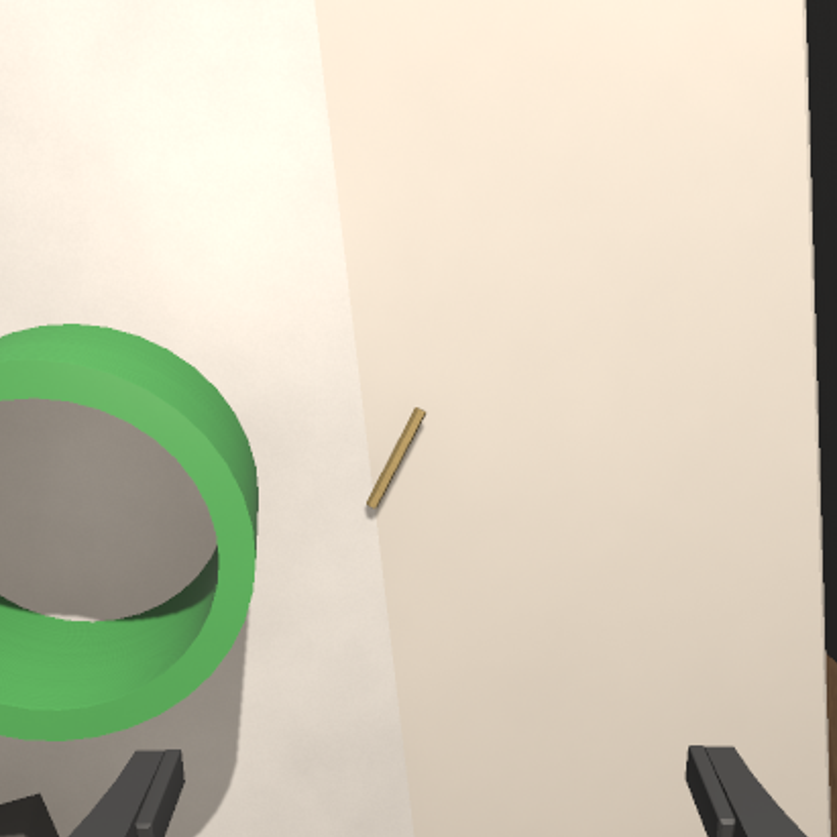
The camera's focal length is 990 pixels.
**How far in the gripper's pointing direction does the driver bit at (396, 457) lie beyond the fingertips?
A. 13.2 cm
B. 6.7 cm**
A

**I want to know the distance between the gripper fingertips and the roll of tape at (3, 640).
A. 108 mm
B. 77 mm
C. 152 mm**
C

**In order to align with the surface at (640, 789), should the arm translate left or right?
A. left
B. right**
B

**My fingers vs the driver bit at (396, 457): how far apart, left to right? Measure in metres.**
left: 0.010 m

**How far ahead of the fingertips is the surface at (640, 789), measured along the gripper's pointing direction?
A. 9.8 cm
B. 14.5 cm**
B

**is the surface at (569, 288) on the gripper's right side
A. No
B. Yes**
B

